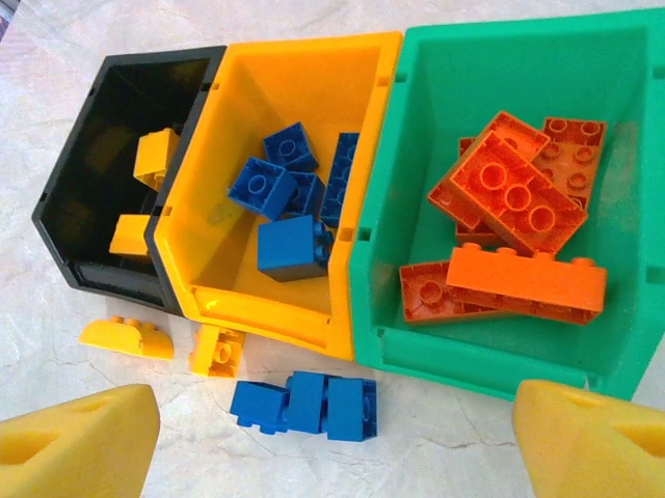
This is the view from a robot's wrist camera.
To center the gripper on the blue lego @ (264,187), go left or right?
In the photo, the blue lego @ (264,187) is found to the left of the gripper.
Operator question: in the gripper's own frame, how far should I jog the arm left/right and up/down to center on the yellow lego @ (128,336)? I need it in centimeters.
To center the yellow lego @ (128,336) on the tool axis, the gripper moves 14.0 cm left and 10.5 cm down.
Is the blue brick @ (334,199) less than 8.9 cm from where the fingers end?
No.
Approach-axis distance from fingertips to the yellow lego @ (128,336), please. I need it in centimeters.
The gripper's remaining advance to be level with the yellow lego @ (128,336) is 15.7 cm.
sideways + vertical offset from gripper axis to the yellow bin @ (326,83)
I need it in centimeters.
To line the gripper up with the yellow bin @ (326,83) in its own frame, it should move 0.3 cm left and 5.4 cm up.
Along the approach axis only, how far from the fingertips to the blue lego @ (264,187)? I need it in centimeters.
Depth-wise, along the approach, the blue lego @ (264,187) lies in front of the fingers by 18.0 cm.
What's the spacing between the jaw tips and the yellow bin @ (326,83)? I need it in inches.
Distance from the claw tips to the yellow bin @ (326,83) is estimated at 8.5 in.
